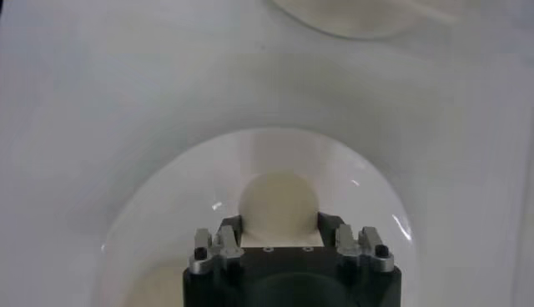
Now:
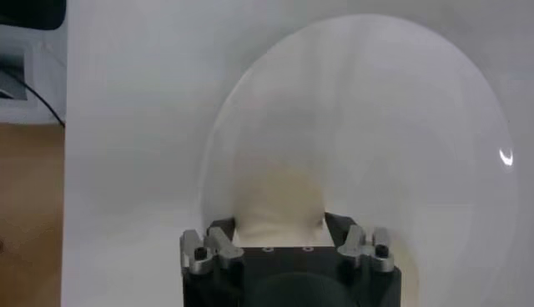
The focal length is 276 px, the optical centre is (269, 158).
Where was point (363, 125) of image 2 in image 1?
hidden
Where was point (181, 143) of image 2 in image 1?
[87, 228]
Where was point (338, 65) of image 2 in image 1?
[249, 166]
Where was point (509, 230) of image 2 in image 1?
out of view
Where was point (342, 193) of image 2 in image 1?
hidden
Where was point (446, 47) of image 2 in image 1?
[354, 157]
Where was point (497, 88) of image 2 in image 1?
[410, 190]
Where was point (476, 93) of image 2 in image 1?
[382, 199]
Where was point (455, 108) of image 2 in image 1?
[363, 210]
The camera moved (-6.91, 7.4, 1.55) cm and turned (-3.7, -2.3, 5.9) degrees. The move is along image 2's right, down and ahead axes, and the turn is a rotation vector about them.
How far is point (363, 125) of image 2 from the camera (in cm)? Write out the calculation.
In image 1: hidden, so can't triangulate
Depth by eye ≈ 26.0 cm
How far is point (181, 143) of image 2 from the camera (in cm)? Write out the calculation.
In image 1: (87, 228)
Lens distortion: small
With the camera's turn undone = (87, 228) rotated by (3.7, 2.3, -5.9) degrees = (112, 225)
Parallax in y = 225 − 143 = 82 px
Pixels from centre = 225 − 158 = 67 px
Depth = (focal length × move down − pixels from centre × move ahead) ÷ parallax = (276 × 7.4 − 67 × 1.55) ÷ 82 = (2042.4 − 103.85) ÷ 82 = 1938.55 ÷ 82 = 23.6 cm
